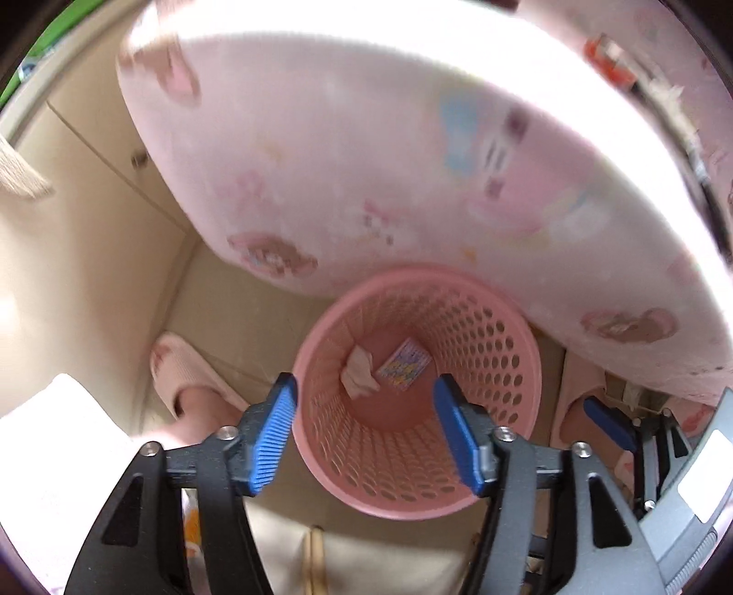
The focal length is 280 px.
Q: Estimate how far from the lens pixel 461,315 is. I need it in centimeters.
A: Pixel 461,315 appears at a camera distance of 31.9 centimeters.
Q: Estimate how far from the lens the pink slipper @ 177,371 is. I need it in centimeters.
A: The pink slipper @ 177,371 is at a depth of 35.8 centimeters.
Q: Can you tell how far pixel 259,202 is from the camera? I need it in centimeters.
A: From where the picture was taken, pixel 259,202 is about 15.3 centimeters away.
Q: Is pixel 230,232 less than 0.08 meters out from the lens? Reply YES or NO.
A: NO
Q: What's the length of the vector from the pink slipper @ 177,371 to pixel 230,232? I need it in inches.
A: The 3D distance between the pink slipper @ 177,371 and pixel 230,232 comes to 12.1 inches.
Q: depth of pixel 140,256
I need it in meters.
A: From the viewpoint of this photo, pixel 140,256 is 0.303 meters away.
